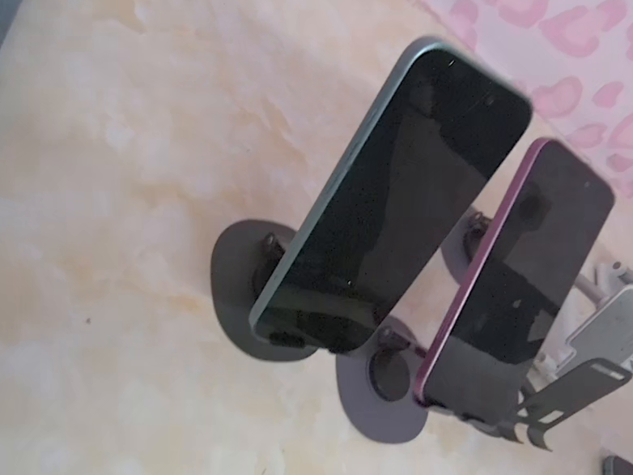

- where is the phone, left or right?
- Right.
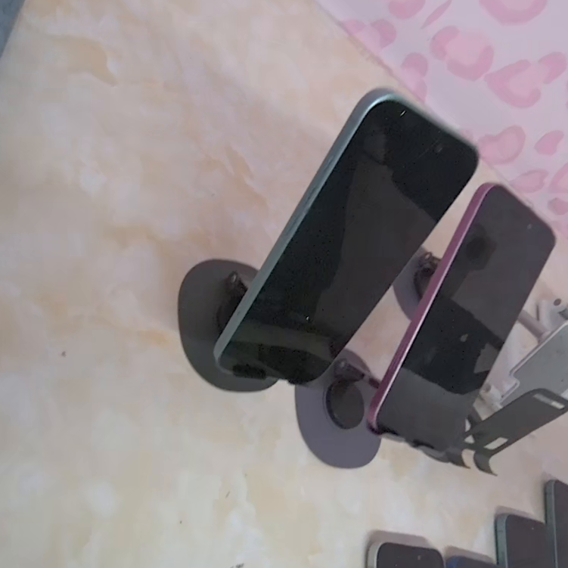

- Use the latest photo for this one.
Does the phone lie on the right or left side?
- Right.
